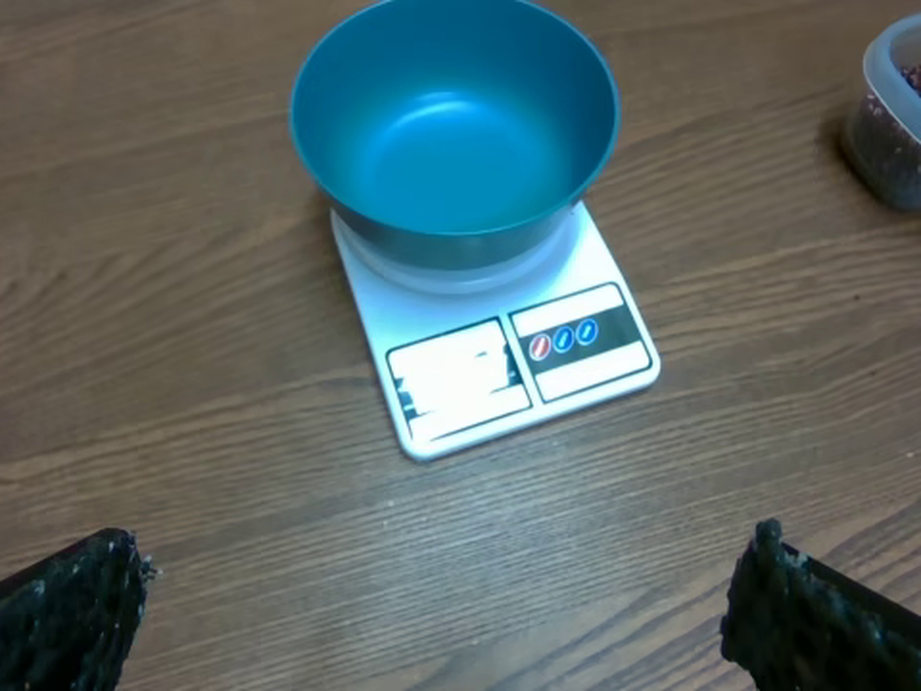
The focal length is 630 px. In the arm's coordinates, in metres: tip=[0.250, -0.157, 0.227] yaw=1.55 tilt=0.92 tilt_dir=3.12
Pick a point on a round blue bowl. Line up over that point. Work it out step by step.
Round blue bowl: pixel (455, 96)
Going straight down, the gripper lands at: (437, 629)
Gap right in the picture ≈ 0.006 m
Gap up in the picture ≈ 0.302 m
Picture right, in the arm's axes = (cos(yaw), sin(yaw)) = (cos(1.55), sin(1.55)) = (0.021, 1.000)
Picture up, in the arm's axes = (-sin(yaw), cos(yaw)) = (-1.000, 0.021)
Move = gap right * picture right + gap up * picture up = 0.006 * (0.021, 1.000) + 0.302 * (-1.000, 0.021) = (-0.302, 0.012) m
Target = tip + move = (0.250, -0.157) + (-0.302, 0.012) = (-0.052, -0.145) m
Length of the move = sqrt((-0.302)^2 + 0.012^2) = 0.302 m
Lined up to begin with (within 0.02 m)? 0.302 >= 0.02, so no
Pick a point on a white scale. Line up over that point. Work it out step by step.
White scale: pixel (511, 342)
Going straight down, the gripper lands at: (437, 629)
Gap right in the picture ≈ 0.038 m
Gap up in the picture ≈ 0.146 m
Picture right, in the arm's axes = (cos(yaw), sin(yaw)) = (cos(1.55), sin(1.55)) = (0.021, 1.000)
Picture up, in the arm's axes = (-sin(yaw), cos(yaw)) = (-1.000, 0.021)
Move = gap right * picture right + gap up * picture up = 0.038 * (0.021, 1.000) + 0.146 * (-1.000, 0.021) = (-0.145, 0.041) m
Target = tip + move = (0.250, -0.157) + (-0.145, 0.041) = (0.105, -0.116) m
Length of the move = sqrt((-0.145)^2 + 0.041^2) = 0.151 m
Lined up to begin with (within 0.02 m)? 0.151 >= 0.02, so no
